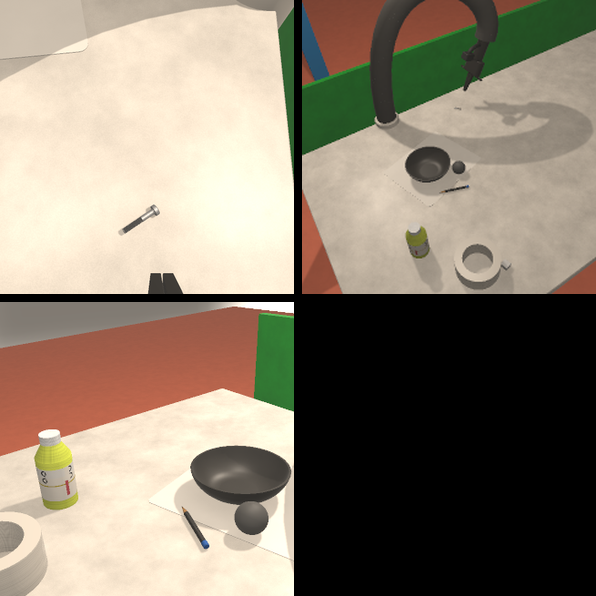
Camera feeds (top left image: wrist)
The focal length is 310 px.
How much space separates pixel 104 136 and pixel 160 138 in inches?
1.68

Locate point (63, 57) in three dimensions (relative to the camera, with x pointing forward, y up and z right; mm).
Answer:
(252, 74, -69)

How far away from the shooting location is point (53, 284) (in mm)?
189

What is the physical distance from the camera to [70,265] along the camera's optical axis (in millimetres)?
194

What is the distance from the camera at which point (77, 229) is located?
203 millimetres

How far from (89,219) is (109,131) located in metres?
0.07

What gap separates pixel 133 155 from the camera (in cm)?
22.7

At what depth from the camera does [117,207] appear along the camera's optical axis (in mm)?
211

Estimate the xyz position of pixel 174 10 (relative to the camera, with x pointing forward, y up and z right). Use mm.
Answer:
(286, 126, 26)

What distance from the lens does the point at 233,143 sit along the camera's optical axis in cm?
24.0

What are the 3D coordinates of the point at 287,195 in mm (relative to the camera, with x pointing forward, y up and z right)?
(229, -35, 103)

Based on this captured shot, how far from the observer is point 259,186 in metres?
0.23

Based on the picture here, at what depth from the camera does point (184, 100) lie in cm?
25.0

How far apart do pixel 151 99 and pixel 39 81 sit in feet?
0.29

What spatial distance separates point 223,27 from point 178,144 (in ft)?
0.42

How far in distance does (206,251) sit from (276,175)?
0.08 m

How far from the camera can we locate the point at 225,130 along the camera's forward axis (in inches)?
9.59
